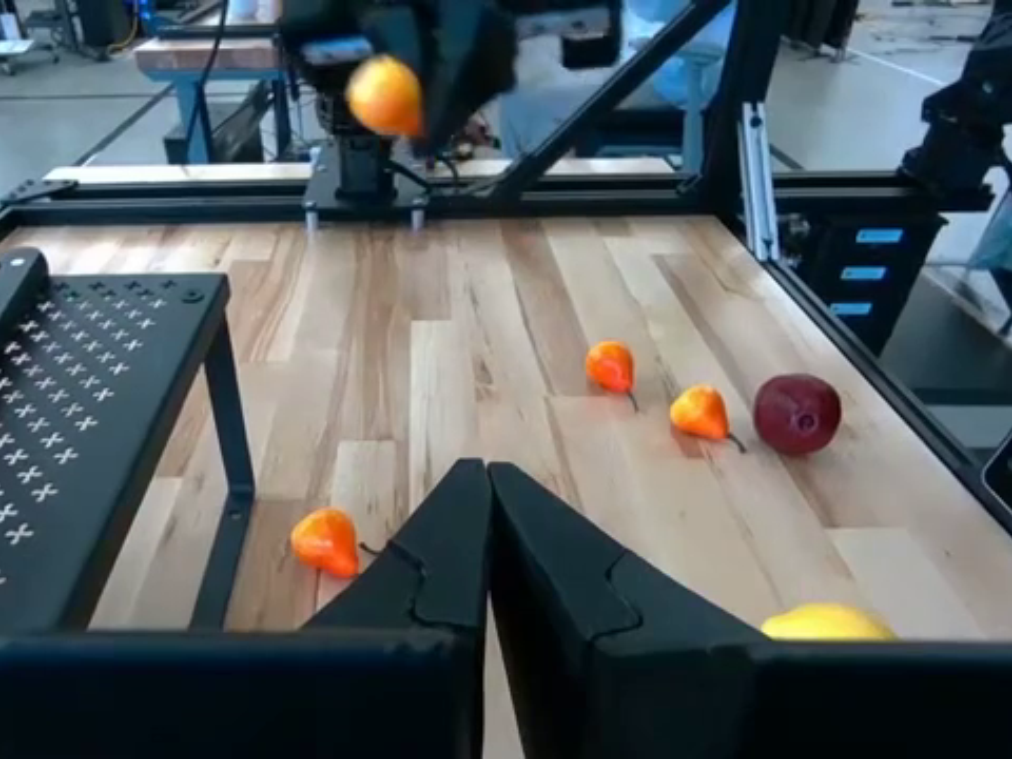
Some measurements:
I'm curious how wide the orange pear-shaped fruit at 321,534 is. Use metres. approx. 0.030 metres
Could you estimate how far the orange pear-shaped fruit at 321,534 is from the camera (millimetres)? approx. 329 millimetres
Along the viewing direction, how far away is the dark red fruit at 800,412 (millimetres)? approx. 384 millimetres
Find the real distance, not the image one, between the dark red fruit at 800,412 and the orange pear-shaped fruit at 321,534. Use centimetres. approx. 27.4 centimetres
